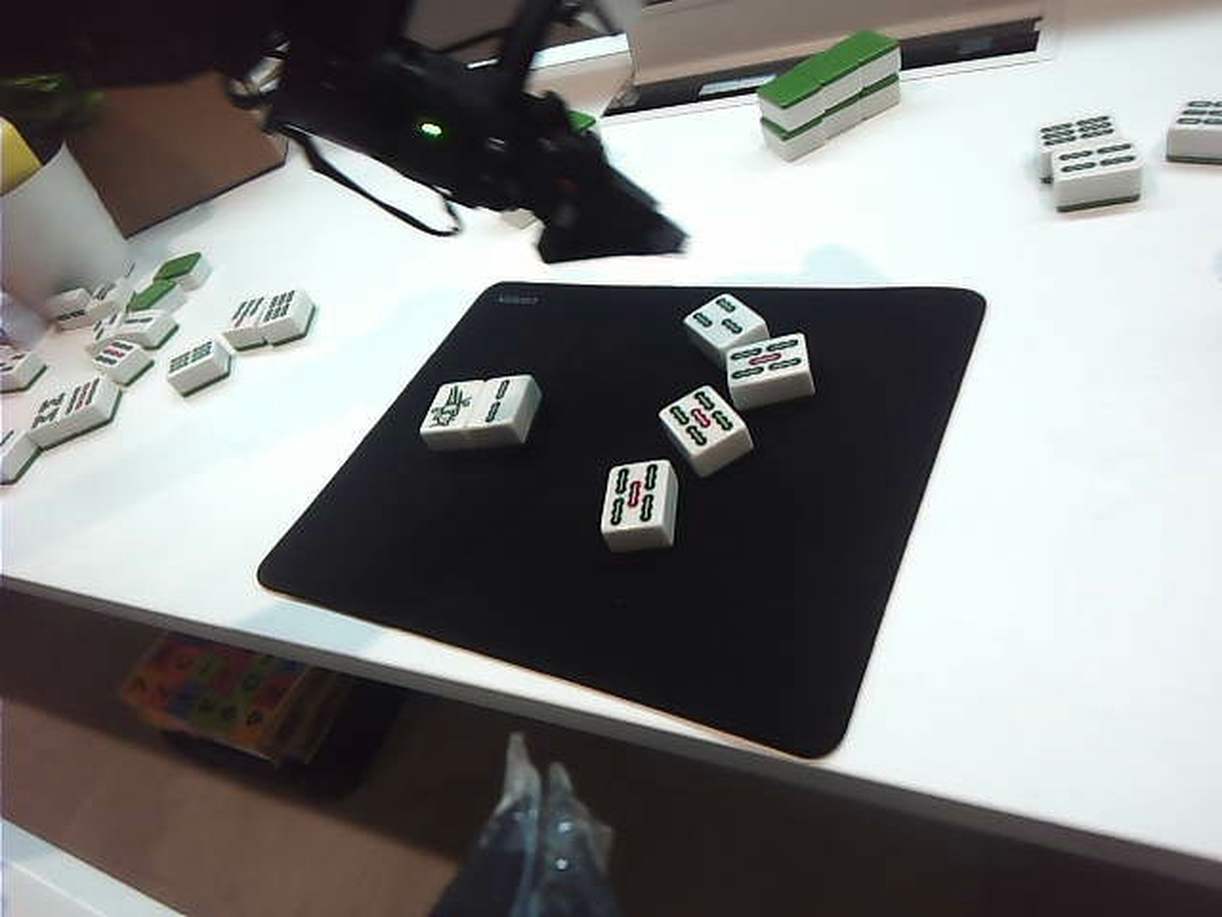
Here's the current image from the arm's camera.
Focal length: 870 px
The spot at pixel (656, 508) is 23 mm above the work surface.
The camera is 333 mm above the work surface.
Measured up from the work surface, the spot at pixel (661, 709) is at 0 mm.
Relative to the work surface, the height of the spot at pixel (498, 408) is 25 mm.
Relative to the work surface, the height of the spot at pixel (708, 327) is 25 mm.
